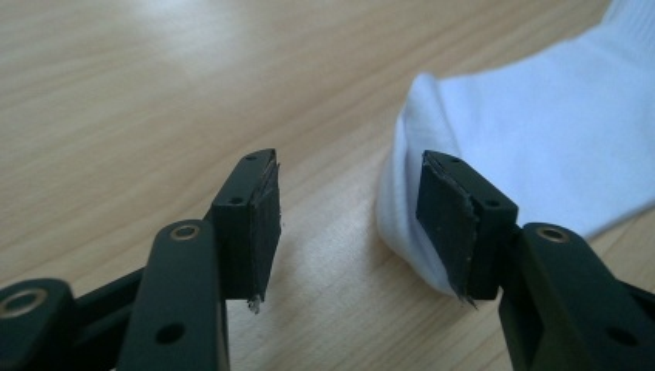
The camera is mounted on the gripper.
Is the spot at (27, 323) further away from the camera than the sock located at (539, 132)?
No
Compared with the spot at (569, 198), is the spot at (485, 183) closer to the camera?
Yes
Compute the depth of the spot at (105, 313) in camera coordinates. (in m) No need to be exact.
0.07 m
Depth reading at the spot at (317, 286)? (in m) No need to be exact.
0.12 m
